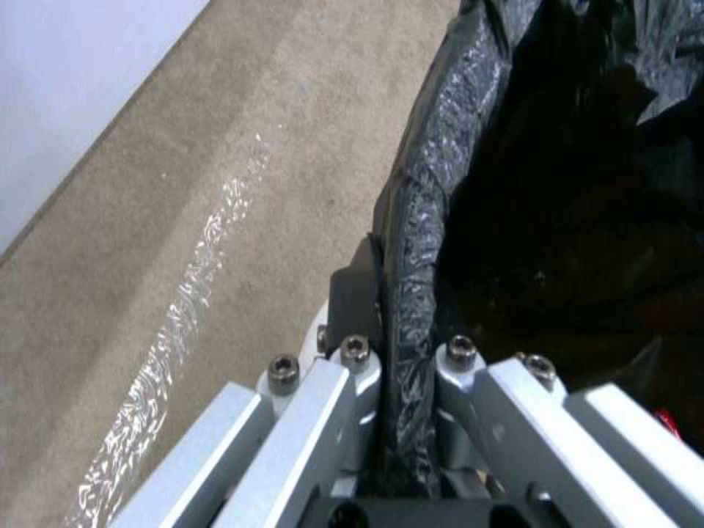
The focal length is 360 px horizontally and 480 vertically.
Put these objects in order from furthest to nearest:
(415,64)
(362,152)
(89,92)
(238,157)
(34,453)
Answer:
(415,64) → (362,152) → (238,157) → (89,92) → (34,453)

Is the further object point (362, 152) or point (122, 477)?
point (362, 152)

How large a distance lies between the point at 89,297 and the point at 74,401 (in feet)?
0.323

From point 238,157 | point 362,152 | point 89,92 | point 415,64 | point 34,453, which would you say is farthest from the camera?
point 415,64

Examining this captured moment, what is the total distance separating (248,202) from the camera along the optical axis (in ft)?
1.880

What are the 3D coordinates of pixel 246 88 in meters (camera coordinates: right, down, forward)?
(-0.194, -0.240, 0.655)

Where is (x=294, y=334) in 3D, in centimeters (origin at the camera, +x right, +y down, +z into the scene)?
(-8.3, 7.8, 51.9)

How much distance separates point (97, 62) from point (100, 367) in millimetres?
295

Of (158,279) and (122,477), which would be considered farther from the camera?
(158,279)

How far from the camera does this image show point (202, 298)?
0.496 metres

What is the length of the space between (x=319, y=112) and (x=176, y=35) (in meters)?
0.264

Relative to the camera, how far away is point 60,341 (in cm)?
42.5

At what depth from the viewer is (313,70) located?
72.6cm

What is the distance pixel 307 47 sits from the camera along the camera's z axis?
74.6 centimetres

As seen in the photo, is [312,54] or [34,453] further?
[312,54]

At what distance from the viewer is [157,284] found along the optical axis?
483 millimetres

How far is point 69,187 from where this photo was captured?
0.490 metres

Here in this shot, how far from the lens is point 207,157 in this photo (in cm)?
57.8

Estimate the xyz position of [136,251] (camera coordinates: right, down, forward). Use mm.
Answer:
(-297, -12, 490)

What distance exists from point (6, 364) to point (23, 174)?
165mm

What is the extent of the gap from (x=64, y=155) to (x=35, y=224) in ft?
0.254

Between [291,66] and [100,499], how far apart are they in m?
0.606

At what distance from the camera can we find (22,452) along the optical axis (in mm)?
379
